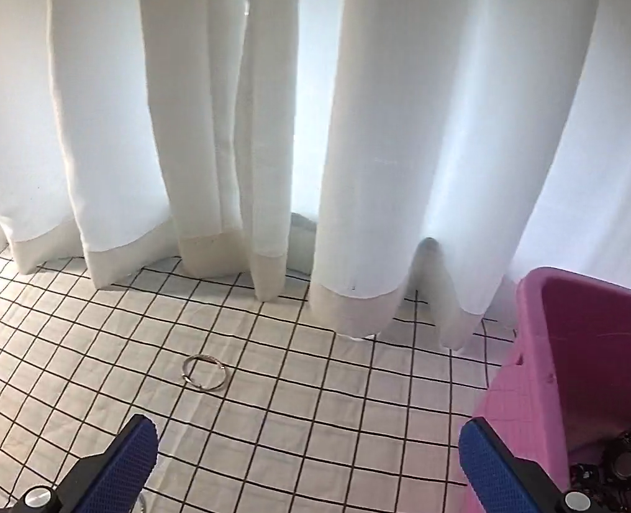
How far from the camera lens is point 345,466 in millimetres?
313

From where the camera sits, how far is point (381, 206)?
318 millimetres

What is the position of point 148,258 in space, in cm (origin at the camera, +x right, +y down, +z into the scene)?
(-23.1, -0.3, 49.3)

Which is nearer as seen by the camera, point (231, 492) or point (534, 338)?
point (534, 338)

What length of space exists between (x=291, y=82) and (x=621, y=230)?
349 mm

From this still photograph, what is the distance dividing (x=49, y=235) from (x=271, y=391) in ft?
1.350

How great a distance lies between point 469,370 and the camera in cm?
40.1

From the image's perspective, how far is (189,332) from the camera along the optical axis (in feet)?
1.382

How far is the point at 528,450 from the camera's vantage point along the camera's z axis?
183mm

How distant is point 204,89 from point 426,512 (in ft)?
1.464

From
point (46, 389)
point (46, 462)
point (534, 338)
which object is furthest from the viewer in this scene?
point (46, 389)

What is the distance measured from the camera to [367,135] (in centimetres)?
28.1

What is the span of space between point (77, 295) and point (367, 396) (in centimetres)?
40.7

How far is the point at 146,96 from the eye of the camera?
357mm

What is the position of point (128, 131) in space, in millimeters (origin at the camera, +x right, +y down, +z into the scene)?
(-201, -143, 366)

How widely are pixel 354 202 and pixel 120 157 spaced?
0.865ft

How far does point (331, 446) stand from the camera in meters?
0.328

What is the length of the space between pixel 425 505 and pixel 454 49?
0.388m

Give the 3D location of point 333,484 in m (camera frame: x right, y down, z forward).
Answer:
(0.017, 0.203, 0.299)

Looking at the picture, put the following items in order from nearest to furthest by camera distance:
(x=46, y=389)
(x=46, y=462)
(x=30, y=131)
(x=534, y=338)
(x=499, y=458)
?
(x=499, y=458) < (x=534, y=338) < (x=46, y=462) < (x=46, y=389) < (x=30, y=131)

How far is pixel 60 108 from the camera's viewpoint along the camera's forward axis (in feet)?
0.997

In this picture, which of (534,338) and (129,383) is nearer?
(534,338)
